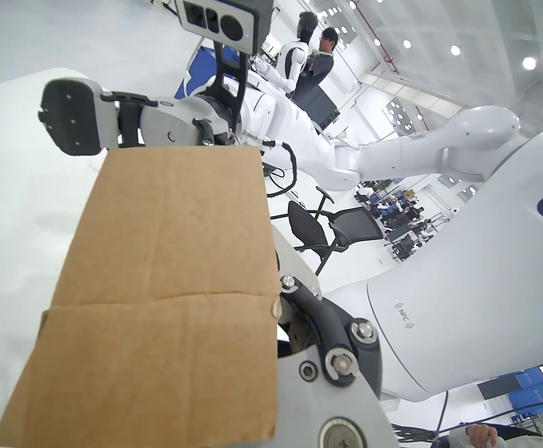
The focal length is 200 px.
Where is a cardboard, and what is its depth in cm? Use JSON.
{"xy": [157, 343], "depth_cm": 5.2}
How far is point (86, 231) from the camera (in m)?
0.072
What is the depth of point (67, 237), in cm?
26.8
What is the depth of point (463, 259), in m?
0.278
